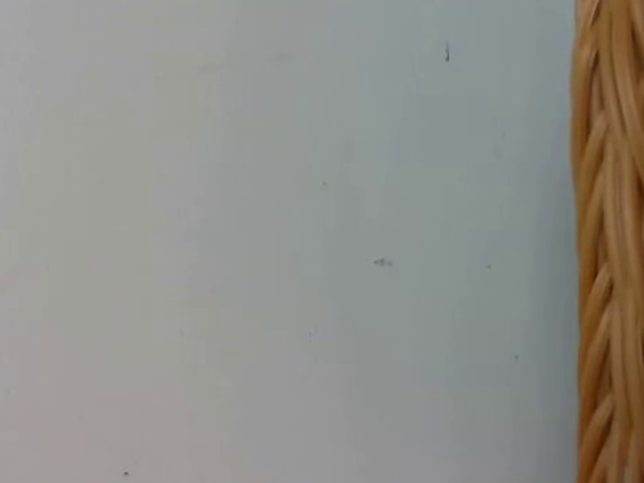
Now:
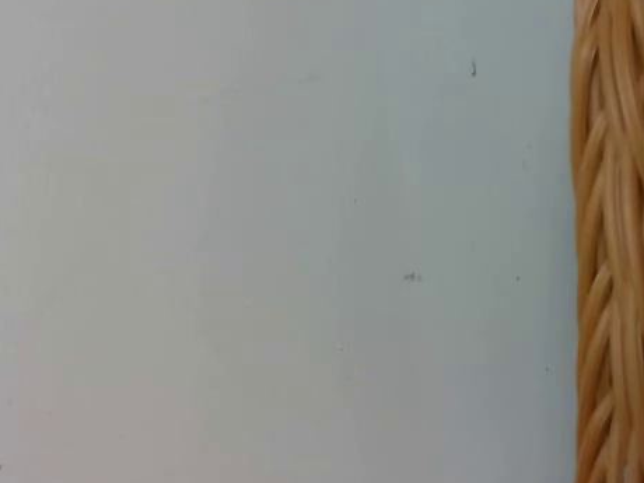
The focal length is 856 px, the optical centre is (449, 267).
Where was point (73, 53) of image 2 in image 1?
[55, 37]
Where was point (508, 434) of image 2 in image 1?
[488, 428]
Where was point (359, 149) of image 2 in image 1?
[343, 140]
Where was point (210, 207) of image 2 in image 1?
[192, 196]
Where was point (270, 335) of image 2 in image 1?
[252, 326]
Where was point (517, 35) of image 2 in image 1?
[503, 29]
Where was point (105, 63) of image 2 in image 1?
[88, 48]
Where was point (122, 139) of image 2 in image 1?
[104, 125]
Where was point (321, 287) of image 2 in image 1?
[303, 279]
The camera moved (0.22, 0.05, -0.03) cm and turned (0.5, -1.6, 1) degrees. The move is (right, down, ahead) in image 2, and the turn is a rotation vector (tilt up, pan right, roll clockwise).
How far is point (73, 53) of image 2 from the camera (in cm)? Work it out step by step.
Same point in image 1: (55, 37)
Lens distortion: small
Without the rotation = (55, 37) rotated by (-0.5, 1.6, -1) degrees = (81, 54)
Disparity in x = 81 - 73 = 8 px, too small to triangulate
Estimated depth ≈ 22.4 cm
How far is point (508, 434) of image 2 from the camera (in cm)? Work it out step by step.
Same point in image 1: (488, 428)
Lens distortion: small
Without the rotation = (488, 428) rotated by (-0.5, 1.6, -1) degrees = (515, 435)
Disparity in x = 515 - 508 = 7 px, too small to triangulate
Estimated depth ≈ 29.0 cm
